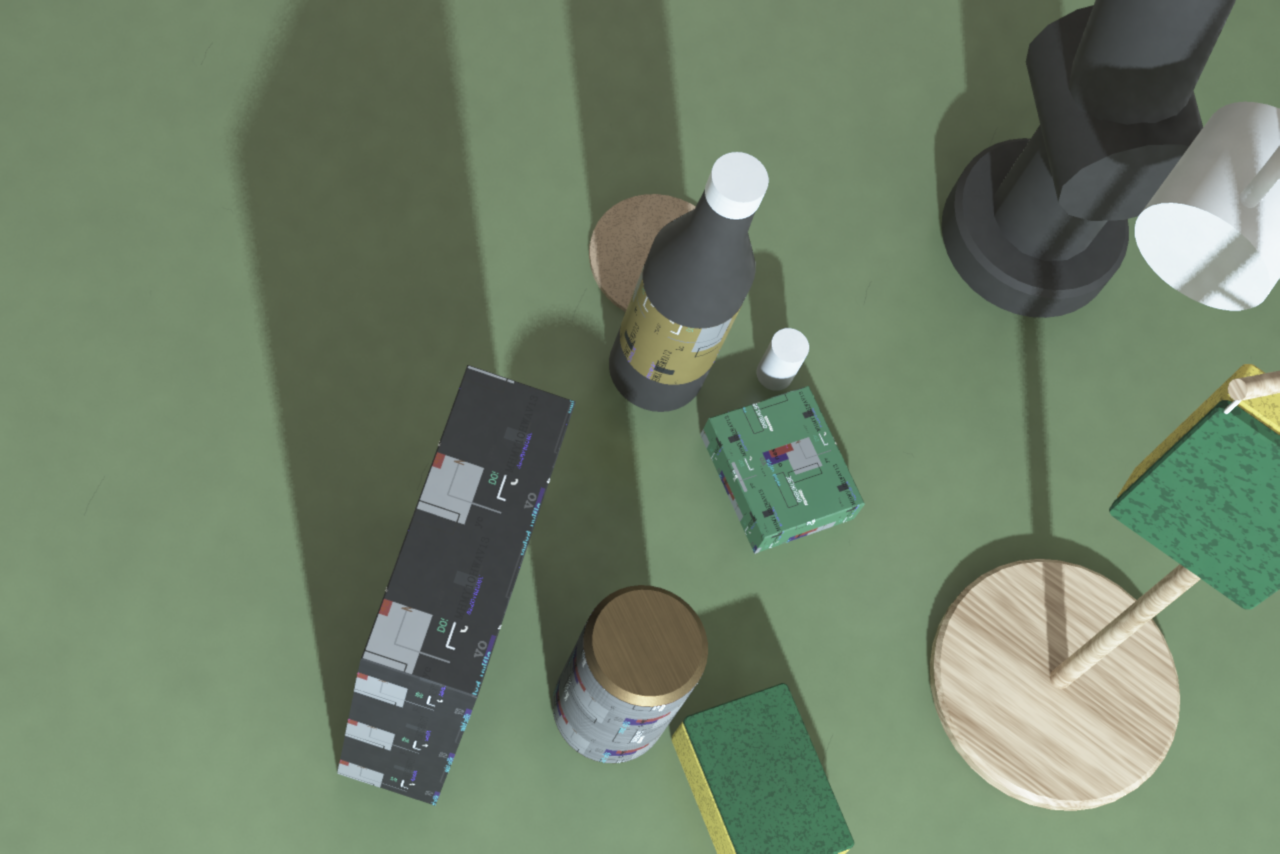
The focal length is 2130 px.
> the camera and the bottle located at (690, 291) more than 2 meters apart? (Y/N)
N.
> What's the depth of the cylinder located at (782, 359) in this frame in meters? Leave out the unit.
1.28
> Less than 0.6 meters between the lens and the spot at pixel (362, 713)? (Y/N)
N.
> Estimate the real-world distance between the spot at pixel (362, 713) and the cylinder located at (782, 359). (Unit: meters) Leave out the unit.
0.36
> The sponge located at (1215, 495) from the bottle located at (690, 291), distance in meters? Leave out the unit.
0.41
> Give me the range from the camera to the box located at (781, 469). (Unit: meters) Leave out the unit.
1.26
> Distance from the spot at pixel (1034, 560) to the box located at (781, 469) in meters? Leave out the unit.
0.17
